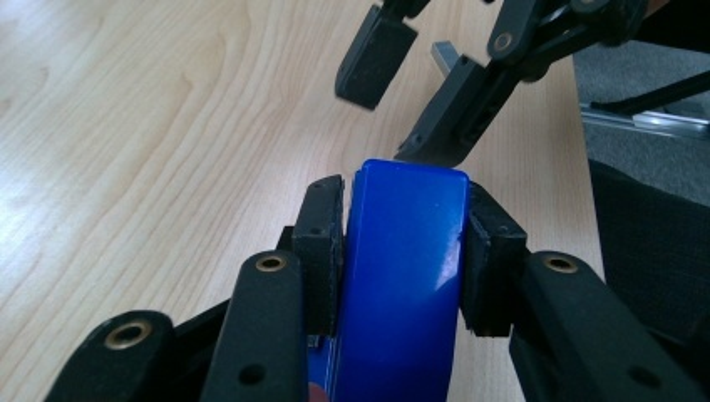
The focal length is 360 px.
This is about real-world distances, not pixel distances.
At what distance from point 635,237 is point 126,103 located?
321mm

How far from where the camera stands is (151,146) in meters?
0.21

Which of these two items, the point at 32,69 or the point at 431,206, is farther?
the point at 32,69

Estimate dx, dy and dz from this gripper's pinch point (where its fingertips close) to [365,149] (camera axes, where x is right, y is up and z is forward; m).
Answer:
(-0.004, 0.031, 0.095)

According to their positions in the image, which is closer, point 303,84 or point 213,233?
point 213,233

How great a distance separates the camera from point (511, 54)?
0.340 ft

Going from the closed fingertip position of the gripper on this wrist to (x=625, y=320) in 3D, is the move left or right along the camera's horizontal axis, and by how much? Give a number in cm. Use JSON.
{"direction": "right", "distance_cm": 3.1}

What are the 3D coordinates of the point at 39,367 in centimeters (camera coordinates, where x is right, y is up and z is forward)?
(-12.5, -6.6, 14.3)

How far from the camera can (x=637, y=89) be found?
1.25m

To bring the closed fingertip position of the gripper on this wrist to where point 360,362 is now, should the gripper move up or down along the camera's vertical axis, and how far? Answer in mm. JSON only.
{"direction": "down", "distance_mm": 31}

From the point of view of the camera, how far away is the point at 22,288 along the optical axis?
16.1 centimetres

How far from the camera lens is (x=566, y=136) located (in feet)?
0.70

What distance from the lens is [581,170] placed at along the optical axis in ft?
0.65

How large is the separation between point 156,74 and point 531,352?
0.878 feet

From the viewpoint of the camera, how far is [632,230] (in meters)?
0.21

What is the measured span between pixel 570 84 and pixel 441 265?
223 mm

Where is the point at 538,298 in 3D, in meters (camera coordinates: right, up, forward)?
(0.031, -0.017, 0.062)

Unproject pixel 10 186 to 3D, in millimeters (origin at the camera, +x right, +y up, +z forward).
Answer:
(-183, 8, 192)

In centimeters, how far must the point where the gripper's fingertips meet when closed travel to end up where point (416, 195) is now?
3.4

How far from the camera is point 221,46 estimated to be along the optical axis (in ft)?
0.85

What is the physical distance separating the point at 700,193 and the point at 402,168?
1303mm

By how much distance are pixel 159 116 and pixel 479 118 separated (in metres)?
0.19

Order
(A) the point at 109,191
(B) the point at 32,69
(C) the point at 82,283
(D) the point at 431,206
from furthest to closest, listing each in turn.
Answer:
1. (B) the point at 32,69
2. (A) the point at 109,191
3. (C) the point at 82,283
4. (D) the point at 431,206

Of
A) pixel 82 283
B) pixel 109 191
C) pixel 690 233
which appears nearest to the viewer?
pixel 82 283

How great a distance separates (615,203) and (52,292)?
310 millimetres

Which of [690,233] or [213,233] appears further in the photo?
[690,233]

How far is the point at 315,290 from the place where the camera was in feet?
0.24
